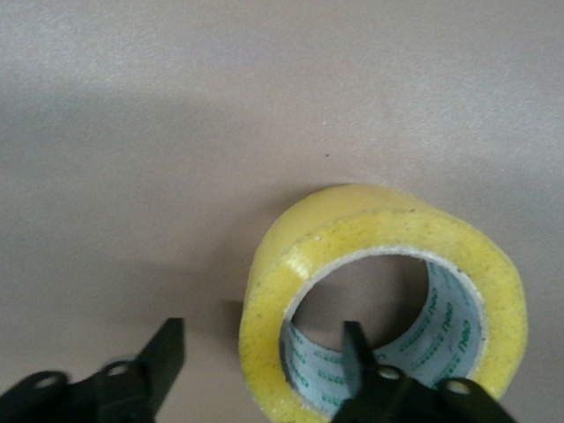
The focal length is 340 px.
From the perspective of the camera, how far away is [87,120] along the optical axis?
15.1cm

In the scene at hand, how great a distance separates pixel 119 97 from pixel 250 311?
0.351 feet

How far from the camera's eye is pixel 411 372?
15.6 cm

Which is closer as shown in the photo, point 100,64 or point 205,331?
point 100,64

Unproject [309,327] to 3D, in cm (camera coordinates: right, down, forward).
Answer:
(1.4, 6.0, 17.7)

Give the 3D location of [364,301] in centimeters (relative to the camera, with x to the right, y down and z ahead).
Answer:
(4.2, 4.5, 17.3)

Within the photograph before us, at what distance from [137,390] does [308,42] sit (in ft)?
0.465

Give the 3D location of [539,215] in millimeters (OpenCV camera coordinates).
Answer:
(125, 2, 164)

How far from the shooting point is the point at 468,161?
0.157 metres

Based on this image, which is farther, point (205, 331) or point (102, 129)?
point (205, 331)

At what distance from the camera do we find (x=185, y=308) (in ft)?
0.567

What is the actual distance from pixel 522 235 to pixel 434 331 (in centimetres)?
6.5

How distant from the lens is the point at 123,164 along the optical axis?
6.13 inches

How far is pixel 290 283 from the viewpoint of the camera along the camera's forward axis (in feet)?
0.391

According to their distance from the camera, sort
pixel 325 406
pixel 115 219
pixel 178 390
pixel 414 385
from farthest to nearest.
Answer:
pixel 178 390, pixel 115 219, pixel 325 406, pixel 414 385

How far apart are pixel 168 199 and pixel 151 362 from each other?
0.071 meters

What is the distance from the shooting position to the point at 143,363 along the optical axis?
4.65 inches

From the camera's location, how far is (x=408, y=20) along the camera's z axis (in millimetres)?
143

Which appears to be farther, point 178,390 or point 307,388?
point 178,390

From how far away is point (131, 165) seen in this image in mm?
156

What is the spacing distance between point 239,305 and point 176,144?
8.3 centimetres

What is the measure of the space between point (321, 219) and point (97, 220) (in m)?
0.109

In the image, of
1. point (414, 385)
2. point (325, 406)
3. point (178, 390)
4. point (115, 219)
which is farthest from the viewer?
point (178, 390)
